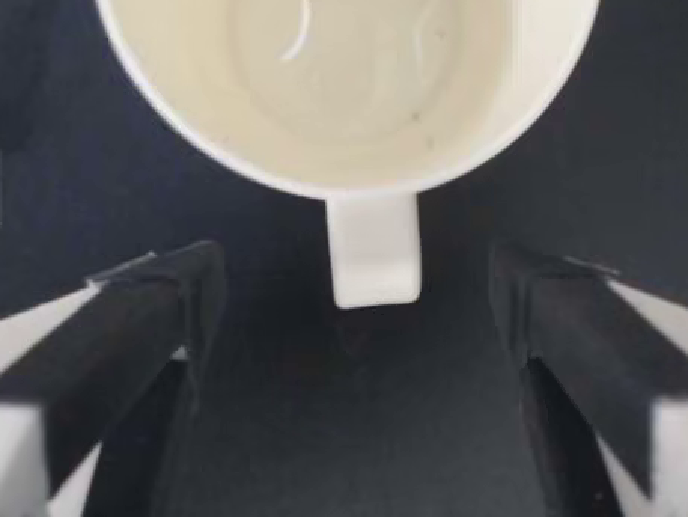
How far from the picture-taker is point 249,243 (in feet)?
0.781

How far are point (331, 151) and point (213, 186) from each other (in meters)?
0.031

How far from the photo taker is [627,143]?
9.42 inches

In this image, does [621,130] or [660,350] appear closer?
[660,350]

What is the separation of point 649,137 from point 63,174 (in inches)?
5.71

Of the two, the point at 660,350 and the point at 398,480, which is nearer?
the point at 660,350

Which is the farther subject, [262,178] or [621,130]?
[621,130]

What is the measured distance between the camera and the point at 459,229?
24.0cm

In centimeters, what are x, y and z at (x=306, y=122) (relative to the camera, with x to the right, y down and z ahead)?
(-0.9, -3.3, 23.3)

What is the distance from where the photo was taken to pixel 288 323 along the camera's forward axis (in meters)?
0.240

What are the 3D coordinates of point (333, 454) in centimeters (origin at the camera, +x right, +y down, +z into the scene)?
(-0.3, 5.0, 24.3)

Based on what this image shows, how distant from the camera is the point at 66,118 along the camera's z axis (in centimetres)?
23.4

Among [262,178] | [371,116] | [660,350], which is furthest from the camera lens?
[371,116]

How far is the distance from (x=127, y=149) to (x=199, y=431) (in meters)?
0.073

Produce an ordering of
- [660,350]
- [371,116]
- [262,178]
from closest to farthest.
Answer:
[660,350]
[262,178]
[371,116]

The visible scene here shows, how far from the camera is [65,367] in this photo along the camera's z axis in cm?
7.8

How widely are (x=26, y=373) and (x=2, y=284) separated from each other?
6.73 inches

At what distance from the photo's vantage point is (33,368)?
77 millimetres

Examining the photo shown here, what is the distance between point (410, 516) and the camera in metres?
0.245

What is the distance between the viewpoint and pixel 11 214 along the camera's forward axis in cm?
23.5

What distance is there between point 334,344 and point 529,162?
6.6 cm

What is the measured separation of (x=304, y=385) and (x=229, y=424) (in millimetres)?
21

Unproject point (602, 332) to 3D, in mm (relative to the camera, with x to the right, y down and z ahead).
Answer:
(23, 7, 85)
